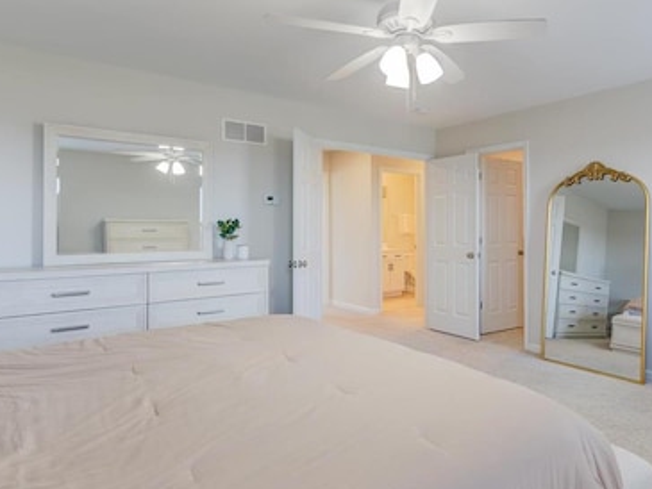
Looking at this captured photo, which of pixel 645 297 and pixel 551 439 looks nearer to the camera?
pixel 551 439

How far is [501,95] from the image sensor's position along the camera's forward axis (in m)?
3.71

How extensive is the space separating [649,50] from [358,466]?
3137 millimetres

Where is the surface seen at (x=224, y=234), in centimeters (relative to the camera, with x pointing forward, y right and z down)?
(397, -78, -9)

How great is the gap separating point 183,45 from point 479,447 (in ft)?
9.95

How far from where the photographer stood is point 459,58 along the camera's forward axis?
9.61ft

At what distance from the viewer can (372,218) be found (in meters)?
6.43

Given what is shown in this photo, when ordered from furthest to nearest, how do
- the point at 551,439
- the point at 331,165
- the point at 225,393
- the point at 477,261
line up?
1. the point at 331,165
2. the point at 477,261
3. the point at 225,393
4. the point at 551,439

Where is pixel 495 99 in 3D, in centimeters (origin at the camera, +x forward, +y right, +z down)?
(382, 157, -134)

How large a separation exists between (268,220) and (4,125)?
1888 mm

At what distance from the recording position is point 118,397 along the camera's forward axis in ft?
4.95

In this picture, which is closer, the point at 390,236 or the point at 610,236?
the point at 610,236

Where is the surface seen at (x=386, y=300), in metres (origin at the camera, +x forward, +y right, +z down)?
(7.47, 1.08, 0.93)

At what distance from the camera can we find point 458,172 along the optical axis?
481 centimetres

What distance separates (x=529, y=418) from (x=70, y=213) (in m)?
3.44

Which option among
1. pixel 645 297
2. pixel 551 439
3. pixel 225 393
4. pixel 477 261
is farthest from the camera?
pixel 477 261

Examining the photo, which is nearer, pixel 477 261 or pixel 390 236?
pixel 477 261

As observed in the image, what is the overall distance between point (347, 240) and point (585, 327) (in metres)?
3.82

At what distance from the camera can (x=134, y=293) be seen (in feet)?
10.9

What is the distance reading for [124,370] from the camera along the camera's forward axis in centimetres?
178

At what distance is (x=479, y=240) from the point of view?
4.67 metres

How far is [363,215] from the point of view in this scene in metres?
6.57

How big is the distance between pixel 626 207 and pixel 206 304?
344cm
